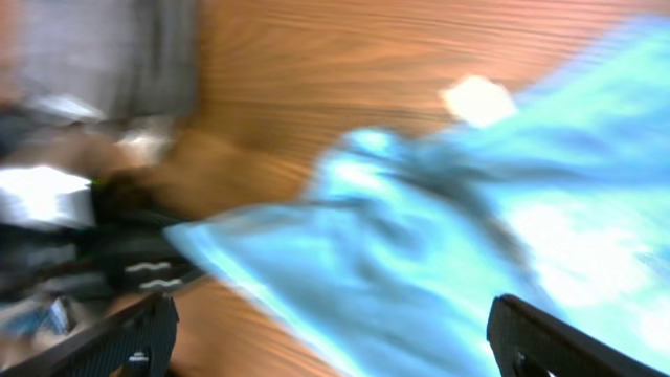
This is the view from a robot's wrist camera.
**Question:** If the white tag @ (477, 100) slid straight away from the gripper, which way would it move across this image, right or left?
**Answer:** Right.

**Question:** With columns numbered from the right edge, is the column shift that would bring the blue fabric @ (450, 219) to the centre positive or negative?
**Answer:** Positive.

**Question:** Tapping the blue fabric @ (450, 219) on its left edge sends it which way, away from the centre or toward the centre of the image?
**Answer:** Away from the centre.

